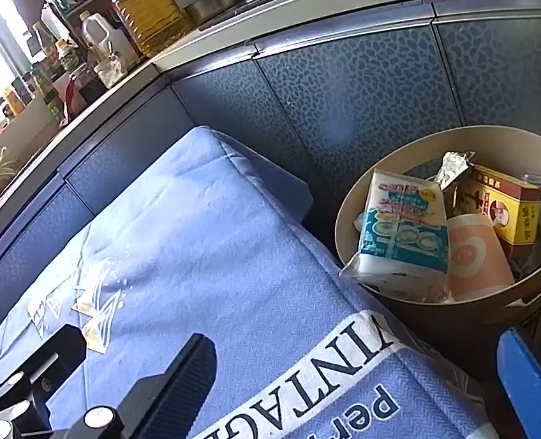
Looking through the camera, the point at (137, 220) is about 19 in away.
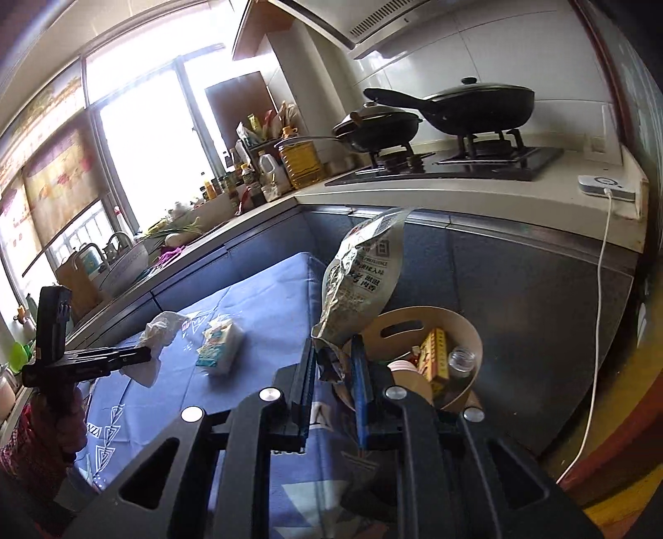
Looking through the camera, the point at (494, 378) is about 20 in away.
